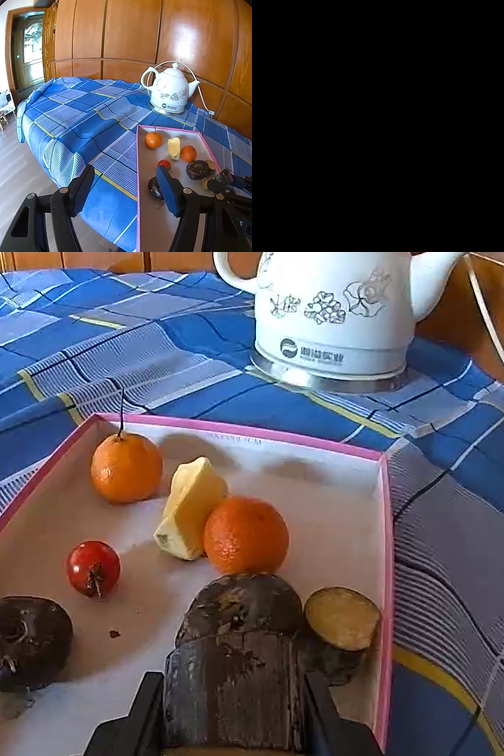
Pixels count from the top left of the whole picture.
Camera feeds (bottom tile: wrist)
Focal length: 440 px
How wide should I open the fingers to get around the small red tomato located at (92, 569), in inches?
About 1.0 in.

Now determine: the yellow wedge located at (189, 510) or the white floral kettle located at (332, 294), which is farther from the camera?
The white floral kettle.

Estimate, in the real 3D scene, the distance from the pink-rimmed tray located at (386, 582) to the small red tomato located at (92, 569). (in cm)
About 12.8 cm.

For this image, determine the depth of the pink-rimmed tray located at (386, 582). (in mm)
About 181 mm.

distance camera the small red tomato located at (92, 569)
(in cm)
About 19.0 cm.

